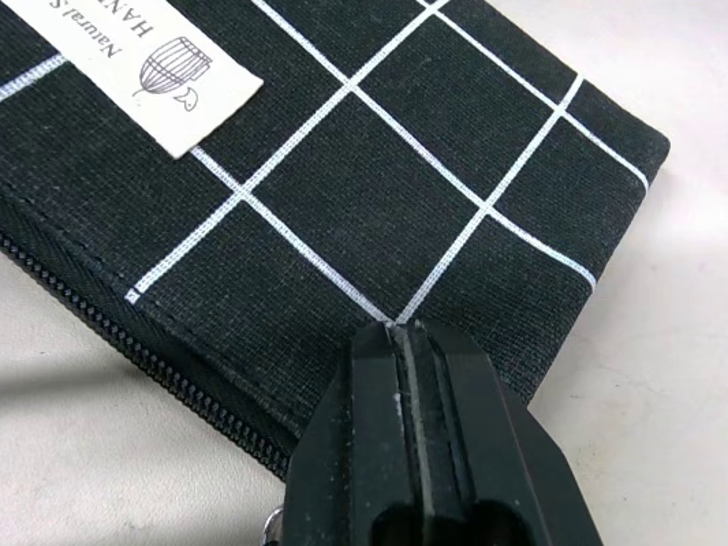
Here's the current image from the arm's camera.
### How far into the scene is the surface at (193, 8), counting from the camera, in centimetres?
Maybe 11.3cm.

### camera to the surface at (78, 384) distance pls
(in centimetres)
Approximately 10.2cm.

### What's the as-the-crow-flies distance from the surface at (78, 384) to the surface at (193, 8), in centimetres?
Estimated: 8.0cm.

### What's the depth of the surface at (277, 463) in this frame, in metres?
Approximately 0.093m.

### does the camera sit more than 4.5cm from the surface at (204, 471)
yes

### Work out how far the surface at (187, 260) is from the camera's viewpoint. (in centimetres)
Around 9.2cm.

